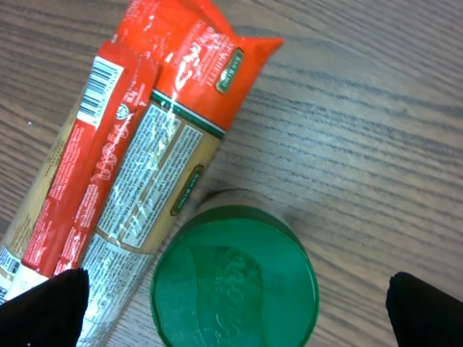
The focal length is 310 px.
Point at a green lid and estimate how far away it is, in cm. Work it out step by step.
Position in the image: (236, 294)
Endpoints: (154, 276), (314, 276)
Apparent size = 314 - 154 = 160 px
Real size ≈ 5.9 cm
Distance from the camera = focal length * real size / apparent size = 310 * 5.9 / 160 = 11.4 cm
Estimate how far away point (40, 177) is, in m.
0.176
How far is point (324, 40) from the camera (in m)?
0.195
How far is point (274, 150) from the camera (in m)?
0.199
